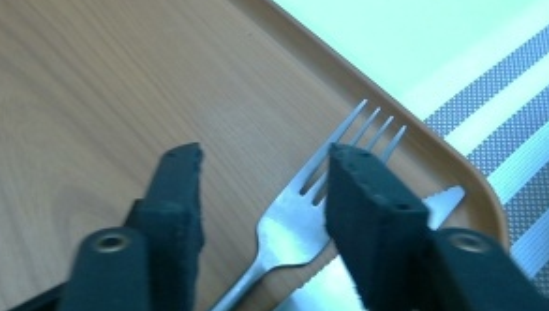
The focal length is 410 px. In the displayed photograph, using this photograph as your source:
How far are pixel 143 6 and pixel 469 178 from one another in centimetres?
16.5

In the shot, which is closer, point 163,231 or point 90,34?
point 163,231

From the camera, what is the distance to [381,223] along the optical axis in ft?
0.244

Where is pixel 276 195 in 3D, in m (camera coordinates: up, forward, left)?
(-0.015, 0.153, 0.000)

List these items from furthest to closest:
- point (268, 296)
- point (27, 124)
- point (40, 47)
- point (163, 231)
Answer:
1. point (40, 47)
2. point (27, 124)
3. point (268, 296)
4. point (163, 231)

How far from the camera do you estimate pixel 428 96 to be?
19.0 cm

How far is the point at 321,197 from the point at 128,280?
10.2cm

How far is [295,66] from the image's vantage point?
18.7cm

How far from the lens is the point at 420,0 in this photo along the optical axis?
22.5cm

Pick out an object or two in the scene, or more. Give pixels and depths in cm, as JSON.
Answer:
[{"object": "fork", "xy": [283, 227], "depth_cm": 14.6}]

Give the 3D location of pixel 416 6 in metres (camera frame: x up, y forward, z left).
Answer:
(0.079, 0.222, -0.074)

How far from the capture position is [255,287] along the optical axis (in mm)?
136

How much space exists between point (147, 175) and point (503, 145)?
14.6 centimetres

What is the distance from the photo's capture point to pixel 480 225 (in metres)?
0.150

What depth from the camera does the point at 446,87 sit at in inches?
7.64

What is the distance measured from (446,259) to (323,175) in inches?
3.47

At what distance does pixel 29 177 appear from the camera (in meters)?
0.147

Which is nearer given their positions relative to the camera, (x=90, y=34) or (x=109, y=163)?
(x=109, y=163)
